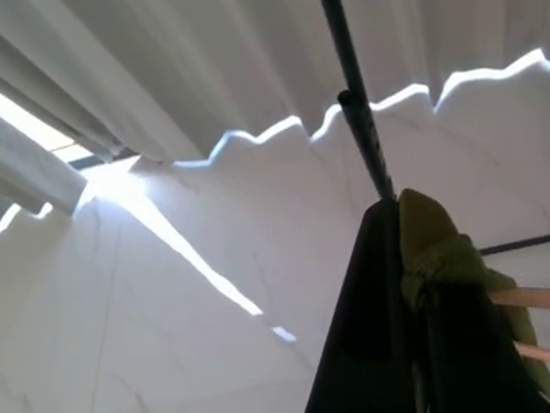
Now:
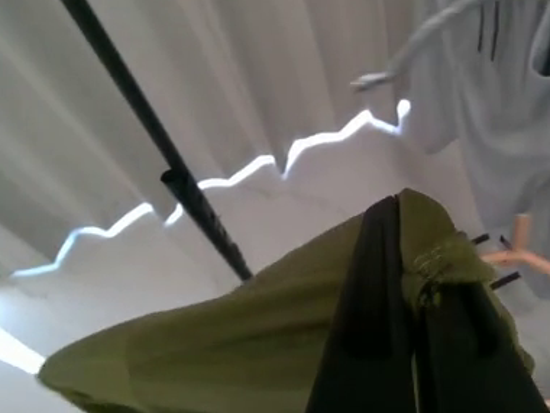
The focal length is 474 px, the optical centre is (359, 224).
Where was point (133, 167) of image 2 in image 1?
[290, 78]
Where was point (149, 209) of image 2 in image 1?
[297, 122]
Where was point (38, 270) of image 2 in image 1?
[193, 163]
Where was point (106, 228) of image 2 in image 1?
[256, 134]
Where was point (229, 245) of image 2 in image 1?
[385, 178]
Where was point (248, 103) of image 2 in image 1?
[414, 26]
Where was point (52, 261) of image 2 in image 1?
[206, 158]
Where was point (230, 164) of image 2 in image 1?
[382, 88]
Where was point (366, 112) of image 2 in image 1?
[538, 51]
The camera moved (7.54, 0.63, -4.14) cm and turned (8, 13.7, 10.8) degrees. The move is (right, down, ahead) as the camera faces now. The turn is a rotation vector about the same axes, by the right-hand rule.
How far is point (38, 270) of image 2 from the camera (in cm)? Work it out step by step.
In image 1: (193, 163)
Lens distortion: too large to triangulate
Depth by eye: about 149.2 cm
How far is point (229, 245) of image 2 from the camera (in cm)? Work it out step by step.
In image 1: (385, 178)
Lens distortion: small
Corrected for the turn = (385, 178) rotated by (-8, -13.7, -10.8) degrees = (268, 251)
Parallax in x = 268 - 229 = 39 px
Pixels from centre = 268 - 359 = -91 px
Depth = (focal length * move right - pixels from centre * move ahead) / parallax = (474 * 7.54 - (-91) * (-4.14)) / 39 = (3573.96 - 376.74) / 39 = 3197.22 / 39 = 82.0 cm
